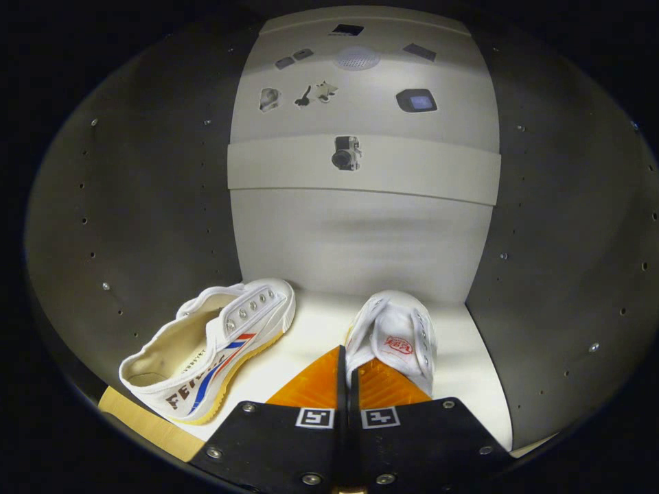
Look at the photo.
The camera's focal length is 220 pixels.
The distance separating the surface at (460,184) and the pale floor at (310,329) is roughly 25 centimetres.
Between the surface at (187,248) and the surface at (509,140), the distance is 38 centimetres.
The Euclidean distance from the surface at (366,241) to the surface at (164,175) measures 24 centimetres.
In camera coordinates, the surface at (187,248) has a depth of 22 centimetres.
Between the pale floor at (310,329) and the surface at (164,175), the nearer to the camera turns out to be the surface at (164,175).
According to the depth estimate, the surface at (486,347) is 18 centimetres from the camera.
